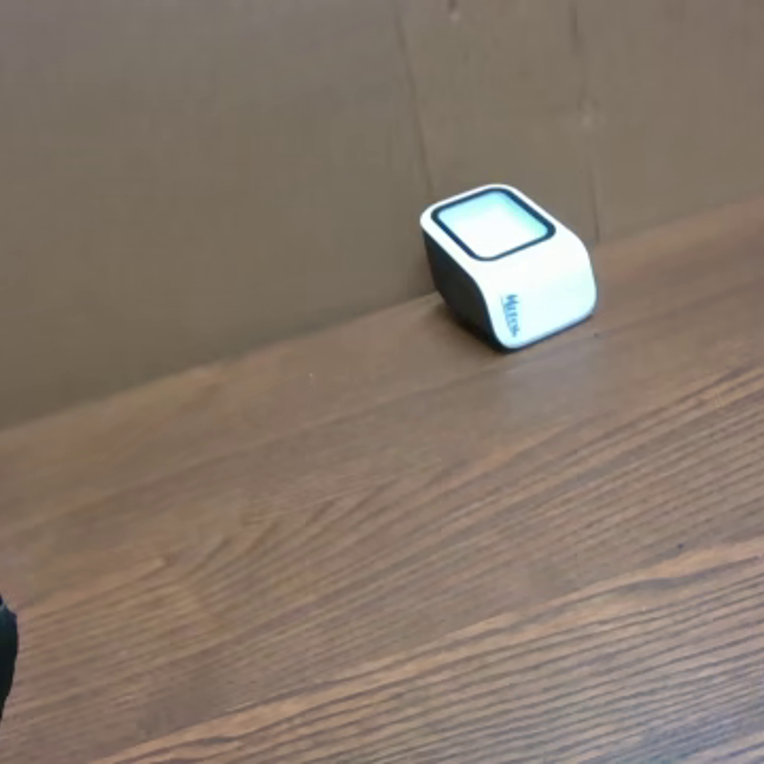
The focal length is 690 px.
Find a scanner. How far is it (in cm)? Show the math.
Pixel: (510, 264)
Edge pixels: (439, 293), (573, 234)
Size in pixels = √((573 − 439)² + (293 − 234)²) = 146 px
Actual size ≈ 11.1 cm
Distance from the camera = focal length × actual size / size in pixels = 690 × 11.1 / 146 = 52.5 cm
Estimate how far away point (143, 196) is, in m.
0.574
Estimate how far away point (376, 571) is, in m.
0.348
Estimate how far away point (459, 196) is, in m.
0.559
